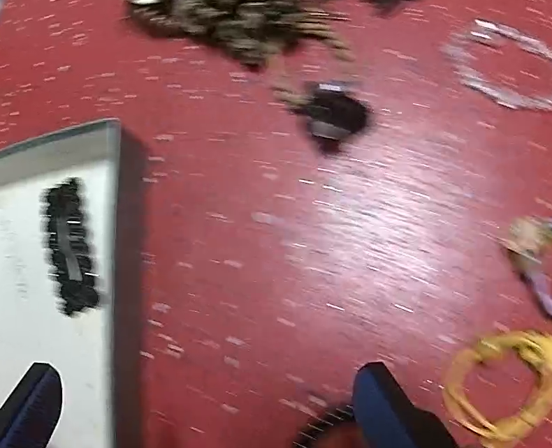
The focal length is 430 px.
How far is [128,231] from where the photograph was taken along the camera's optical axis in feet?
0.664

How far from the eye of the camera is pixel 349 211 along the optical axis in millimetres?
203

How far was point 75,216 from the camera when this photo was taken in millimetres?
222

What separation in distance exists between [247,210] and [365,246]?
61 mm

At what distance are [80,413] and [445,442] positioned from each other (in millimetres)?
193

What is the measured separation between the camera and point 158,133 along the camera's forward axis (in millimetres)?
238

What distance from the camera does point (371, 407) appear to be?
0.341 ft

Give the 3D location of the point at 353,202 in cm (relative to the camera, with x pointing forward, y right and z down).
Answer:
(20.4, 3.8, -1.0)

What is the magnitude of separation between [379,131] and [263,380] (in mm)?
134

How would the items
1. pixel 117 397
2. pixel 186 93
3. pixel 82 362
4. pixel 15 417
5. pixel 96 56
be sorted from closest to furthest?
1. pixel 15 417
2. pixel 117 397
3. pixel 82 362
4. pixel 186 93
5. pixel 96 56

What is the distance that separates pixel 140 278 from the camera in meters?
0.209

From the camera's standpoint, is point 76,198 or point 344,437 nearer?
point 344,437

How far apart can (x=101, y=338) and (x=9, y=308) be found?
75mm

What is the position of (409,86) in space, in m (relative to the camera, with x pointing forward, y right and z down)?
(0.214, 0.073, -0.073)

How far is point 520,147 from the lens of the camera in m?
0.193

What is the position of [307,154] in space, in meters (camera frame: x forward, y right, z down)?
(0.215, 0.017, -0.035)

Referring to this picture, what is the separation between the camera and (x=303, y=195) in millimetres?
210

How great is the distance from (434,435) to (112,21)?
318 millimetres

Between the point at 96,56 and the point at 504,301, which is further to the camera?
the point at 96,56

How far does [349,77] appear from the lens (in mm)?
221

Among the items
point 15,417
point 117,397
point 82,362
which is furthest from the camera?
point 82,362

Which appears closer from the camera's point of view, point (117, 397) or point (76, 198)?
point (117, 397)

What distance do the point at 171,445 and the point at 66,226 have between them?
0.440ft
